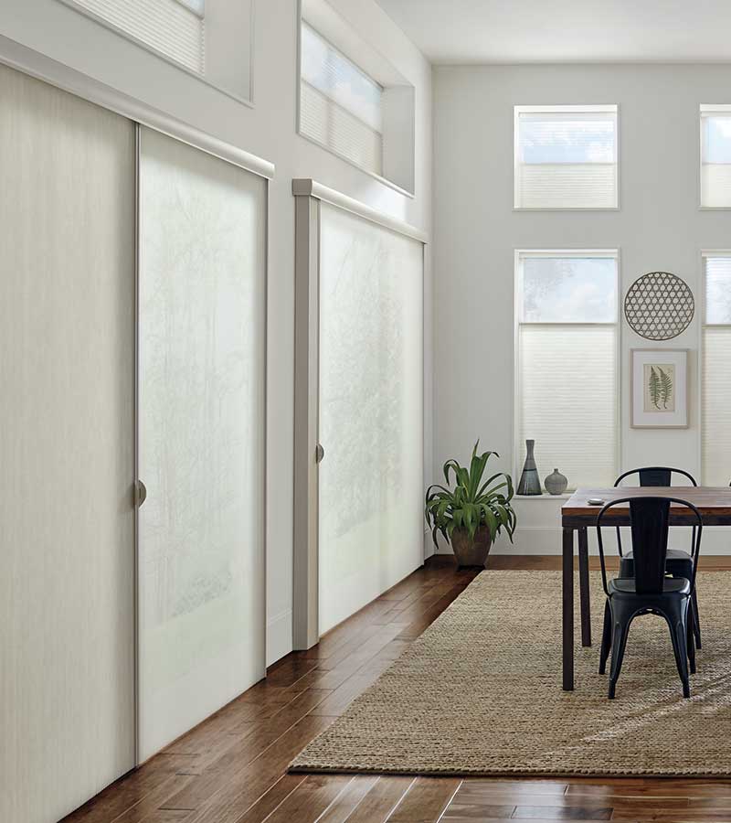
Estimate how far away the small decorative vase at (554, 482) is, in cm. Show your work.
Opposite edges: (547, 493), (564, 475)
Actual span ≈ 18.7 cm
Span in the image = sqrt((564 - 547)^2 + (493 - 475)^2) = 25 px
Focal length ≈ 1180 px
Depth = focal length * actual span / span in the image = 1180 * 18.7 / 25 = 882.6 cm
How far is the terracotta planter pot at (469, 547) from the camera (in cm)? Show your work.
Opposite edges: (480, 526), (479, 568)
Actual span ≈ 29.8 cm
Span in the image = sqrt((480 - 479)^2 + (568 - 526)^2) = 42 px
Depth = focal length * actual span / span in the image = 1180 * 29.8 / 42 = 837.2 cm
